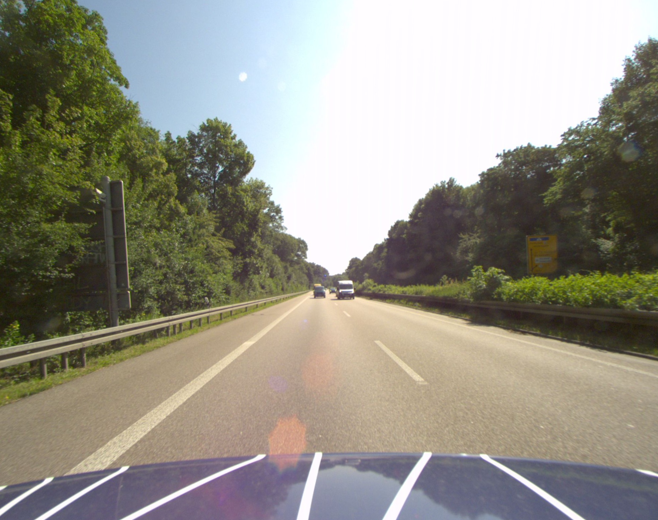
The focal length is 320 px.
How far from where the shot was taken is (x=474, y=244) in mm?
49335

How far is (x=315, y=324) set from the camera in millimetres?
14415

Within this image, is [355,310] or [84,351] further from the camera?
[355,310]

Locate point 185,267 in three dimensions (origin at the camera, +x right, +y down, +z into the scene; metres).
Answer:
(-7.22, 0.45, 15.92)

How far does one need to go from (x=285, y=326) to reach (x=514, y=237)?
38.7 meters

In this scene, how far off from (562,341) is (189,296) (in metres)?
15.6

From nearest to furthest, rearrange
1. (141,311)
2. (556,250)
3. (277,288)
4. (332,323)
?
(141,311), (332,323), (556,250), (277,288)

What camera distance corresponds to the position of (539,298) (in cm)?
998

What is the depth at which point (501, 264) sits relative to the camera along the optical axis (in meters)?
42.0

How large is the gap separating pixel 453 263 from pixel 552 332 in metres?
50.3

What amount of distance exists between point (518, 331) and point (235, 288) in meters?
24.2

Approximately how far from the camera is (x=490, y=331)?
11122 mm

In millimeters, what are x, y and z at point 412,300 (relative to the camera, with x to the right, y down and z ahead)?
(6453, 3193, 25046)

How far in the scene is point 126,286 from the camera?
28.3 ft

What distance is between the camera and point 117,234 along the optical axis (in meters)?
8.73

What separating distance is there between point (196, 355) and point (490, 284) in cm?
1121

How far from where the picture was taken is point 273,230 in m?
77.7

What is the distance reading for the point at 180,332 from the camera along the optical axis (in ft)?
37.9

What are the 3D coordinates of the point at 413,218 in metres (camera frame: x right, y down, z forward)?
(19.64, -9.54, 78.14)

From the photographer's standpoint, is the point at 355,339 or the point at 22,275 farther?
the point at 355,339

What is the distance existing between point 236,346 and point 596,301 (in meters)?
9.59

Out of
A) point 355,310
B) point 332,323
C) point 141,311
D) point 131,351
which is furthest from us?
point 355,310

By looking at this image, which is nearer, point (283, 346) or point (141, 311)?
point (283, 346)
